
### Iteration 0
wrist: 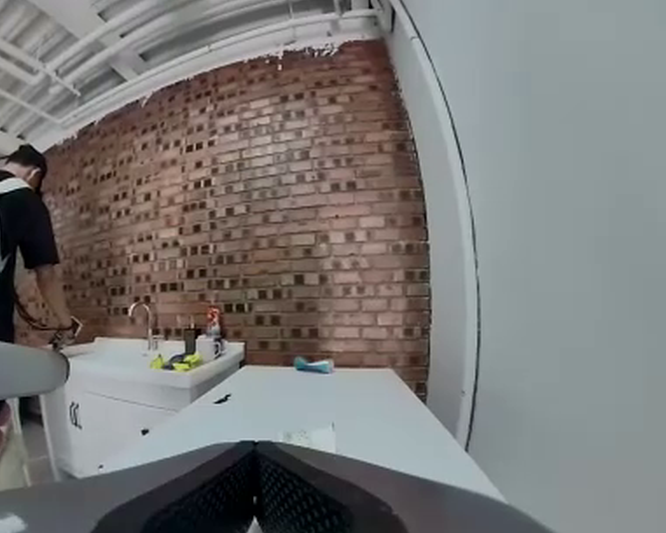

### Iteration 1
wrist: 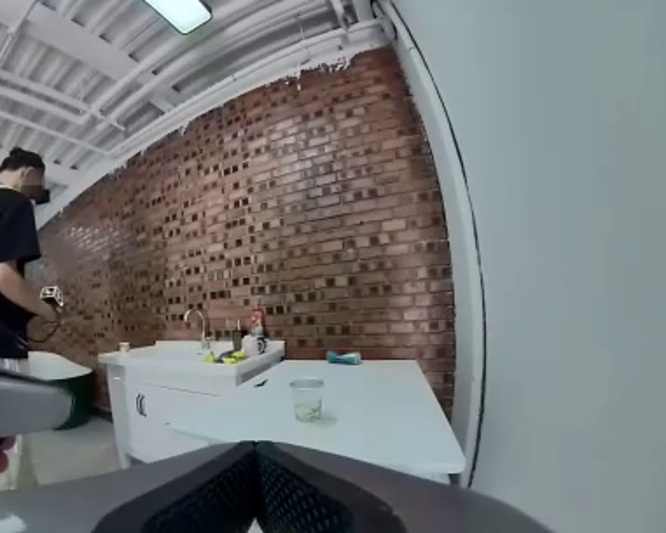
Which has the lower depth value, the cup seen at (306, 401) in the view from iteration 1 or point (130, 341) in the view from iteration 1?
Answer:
The cup seen at (306, 401) in the view from iteration 1 is closer to the camera.
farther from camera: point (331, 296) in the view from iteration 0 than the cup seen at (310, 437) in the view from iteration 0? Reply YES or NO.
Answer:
YES
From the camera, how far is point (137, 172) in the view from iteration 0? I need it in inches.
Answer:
That's 51.3 inches.
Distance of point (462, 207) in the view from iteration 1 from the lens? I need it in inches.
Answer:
That's 34.5 inches.
